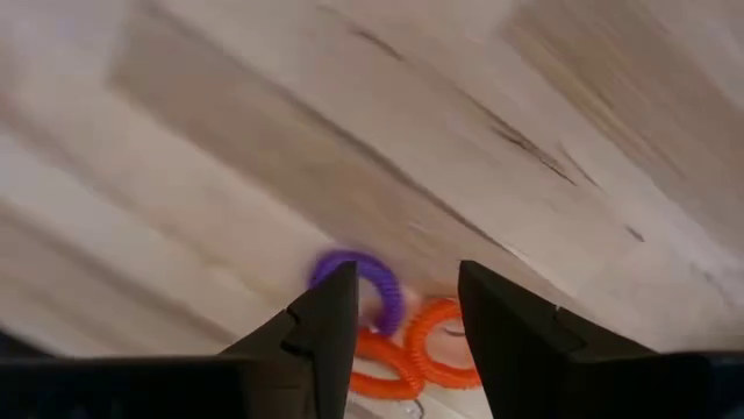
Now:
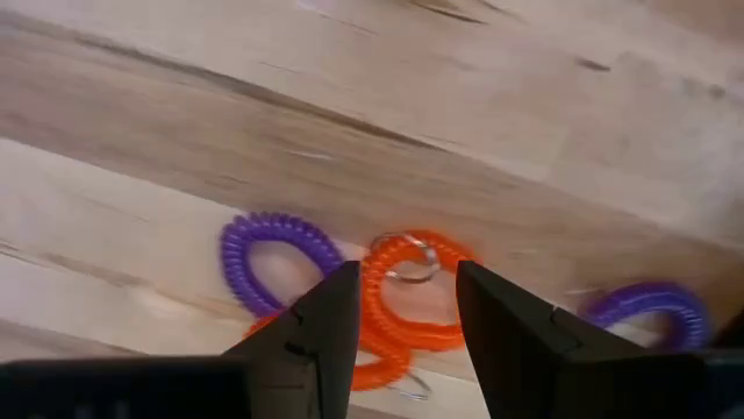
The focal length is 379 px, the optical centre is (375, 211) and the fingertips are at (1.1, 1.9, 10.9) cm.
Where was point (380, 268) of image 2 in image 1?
[433, 320]
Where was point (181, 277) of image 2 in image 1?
[263, 273]
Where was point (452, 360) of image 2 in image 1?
[459, 397]
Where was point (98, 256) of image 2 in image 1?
[202, 235]
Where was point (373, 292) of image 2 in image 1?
[421, 338]
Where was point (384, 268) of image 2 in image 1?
[435, 321]
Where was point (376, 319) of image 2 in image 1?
[414, 356]
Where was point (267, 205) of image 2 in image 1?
[362, 246]
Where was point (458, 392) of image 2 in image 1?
out of view
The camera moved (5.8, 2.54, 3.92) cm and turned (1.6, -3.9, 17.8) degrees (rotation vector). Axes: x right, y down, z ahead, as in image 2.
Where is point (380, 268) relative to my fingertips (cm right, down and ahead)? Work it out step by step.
In image 1: (433, 320)
Lens distortion: small
Without the rotation = (433, 320) rotated by (-1.6, 3.9, -17.8) degrees = (493, 306)
Shift in x = 493 - 380 = 113 px
Pixels from centre = 493 - 375 = 118 px
Depth = (focal length × move right - pixels from centre × move ahead) / shift = (379 × 5.8 - 118 × 3.92) / 113 = (2198.2 - 462.56) / 113 = 1735.64 / 113 = 15.4 cm
Right of the camera = (x - centre x) × depth / focal length = (380 - 375) × 15.4 / 379 = 0.2 cm
Down from the camera = (y - centre y) × depth / focal length = (268 - 211) × 15.4 / 379 = 2.3 cm
From the fingertips = (right, down, depth) - fingertips = (0.2, 2.3, 15.4) - (1.1, 1.9, 10.9) = (-0.9, 0.4, 4.5) cm
Between the fingers? no
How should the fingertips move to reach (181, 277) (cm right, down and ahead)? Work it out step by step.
In image 1: (263, 273)
Lens distortion: small
Without the rotation = (263, 273) rotated by (-1.6, 3.9, -17.8) degrees = (315, 310)
Shift in x = 315 - 181 = 134 px
Pixels from centre = 315 - 375 = -60 px
Depth = (focal length × move right - pixels from centre × move ahead) / shift = (379 × 5.8 - (-60) × 3.92) / 134 = (2198.2 - (-235.2)) / 134 = 2433.4 / 134 = 18.2 cm
Right of the camera = (x - centre x) × depth / focal length = (181 - 375) × 18.2 / 379 = -9.3 cm
Down from the camera = (y - centre y) × depth / focal length = (277 - 211) × 18.2 / 379 = 3.2 cm
From the fingertips = (right, down, depth) - fingertips = (-9.3, 3.2, 18.2) - (1.1, 1.9, 10.9) = (-10.4, 1.3, 7.3) cm
Between the fingers? no
